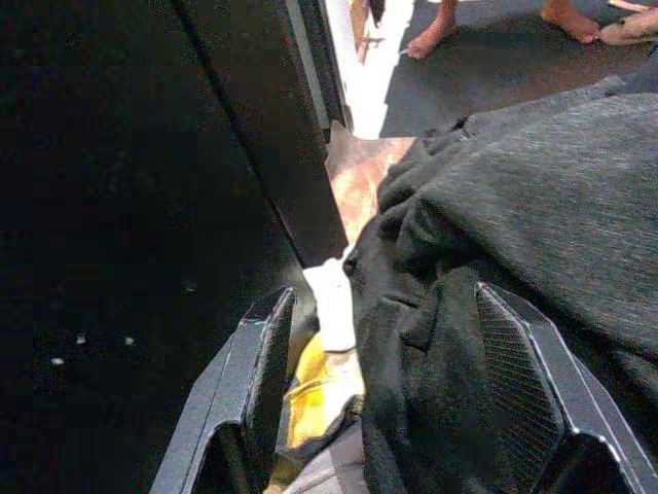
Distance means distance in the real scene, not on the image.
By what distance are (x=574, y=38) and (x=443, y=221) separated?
135.7 cm

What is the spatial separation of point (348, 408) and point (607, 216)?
0.604 feet

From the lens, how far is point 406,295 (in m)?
0.214

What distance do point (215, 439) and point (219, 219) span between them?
0.532ft

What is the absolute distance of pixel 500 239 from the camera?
12.4 cm

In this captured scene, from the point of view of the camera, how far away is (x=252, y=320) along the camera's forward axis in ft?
0.308

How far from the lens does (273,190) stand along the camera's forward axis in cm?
28.4

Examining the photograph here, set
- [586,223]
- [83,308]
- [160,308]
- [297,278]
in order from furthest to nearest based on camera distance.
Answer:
[297,278]
[160,308]
[83,308]
[586,223]

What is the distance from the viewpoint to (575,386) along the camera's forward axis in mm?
74

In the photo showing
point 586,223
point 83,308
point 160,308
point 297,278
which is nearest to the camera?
point 586,223

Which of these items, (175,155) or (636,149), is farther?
(175,155)

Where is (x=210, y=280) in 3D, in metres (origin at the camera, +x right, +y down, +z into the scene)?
(-0.061, 0.017, 0.212)

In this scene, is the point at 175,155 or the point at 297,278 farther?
the point at 297,278

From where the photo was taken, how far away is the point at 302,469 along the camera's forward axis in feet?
0.809

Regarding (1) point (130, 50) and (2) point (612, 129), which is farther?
(1) point (130, 50)

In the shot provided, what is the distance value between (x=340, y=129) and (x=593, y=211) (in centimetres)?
102.6

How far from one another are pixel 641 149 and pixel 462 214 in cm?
5.0

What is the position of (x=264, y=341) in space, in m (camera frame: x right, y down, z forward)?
(-0.014, 0.019, 0.087)

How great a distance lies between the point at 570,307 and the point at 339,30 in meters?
1.066

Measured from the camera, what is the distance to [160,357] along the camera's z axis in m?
0.178

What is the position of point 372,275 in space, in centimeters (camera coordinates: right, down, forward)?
(2.6, 1.8, 26.6)

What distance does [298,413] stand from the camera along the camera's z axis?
273 mm

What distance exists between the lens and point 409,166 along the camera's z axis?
0.274m
